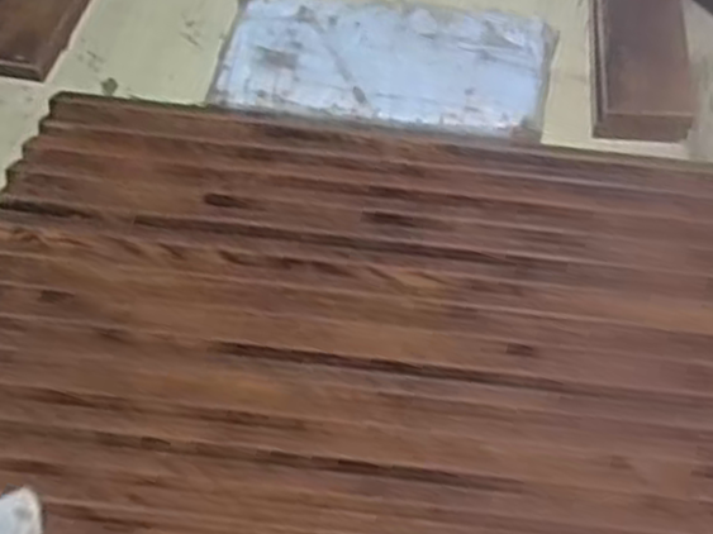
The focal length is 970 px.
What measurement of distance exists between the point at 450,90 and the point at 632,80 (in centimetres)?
13.3

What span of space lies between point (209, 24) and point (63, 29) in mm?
100

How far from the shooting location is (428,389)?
1.657 feet

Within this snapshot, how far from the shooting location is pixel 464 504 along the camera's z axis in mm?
470

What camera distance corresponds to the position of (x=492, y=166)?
22.75 inches

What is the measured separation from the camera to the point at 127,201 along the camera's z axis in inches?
22.87

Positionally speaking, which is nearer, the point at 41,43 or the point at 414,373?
the point at 414,373

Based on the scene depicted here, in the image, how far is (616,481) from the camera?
0.47m

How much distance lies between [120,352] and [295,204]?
124 mm

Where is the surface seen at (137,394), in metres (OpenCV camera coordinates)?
(-0.106, 0.062, 0.510)

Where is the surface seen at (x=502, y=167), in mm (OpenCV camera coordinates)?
(88, -60, 577)

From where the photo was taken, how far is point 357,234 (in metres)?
0.56

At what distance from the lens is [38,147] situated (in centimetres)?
60.2

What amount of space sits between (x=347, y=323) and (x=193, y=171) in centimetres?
13.9

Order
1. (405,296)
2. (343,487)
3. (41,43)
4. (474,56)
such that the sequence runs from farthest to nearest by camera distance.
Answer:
(41,43) → (474,56) → (405,296) → (343,487)

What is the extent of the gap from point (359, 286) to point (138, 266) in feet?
0.40

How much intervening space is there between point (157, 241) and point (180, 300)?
0.04 metres

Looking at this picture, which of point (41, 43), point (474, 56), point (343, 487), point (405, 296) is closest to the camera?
point (343, 487)

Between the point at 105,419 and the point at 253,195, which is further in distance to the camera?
the point at 253,195

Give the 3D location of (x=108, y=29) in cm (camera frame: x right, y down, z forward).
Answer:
(-17.8, -17.4, 73.1)

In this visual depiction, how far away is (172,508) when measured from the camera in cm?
48.2

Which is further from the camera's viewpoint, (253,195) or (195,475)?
(253,195)

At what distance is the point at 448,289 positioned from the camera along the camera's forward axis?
534 mm
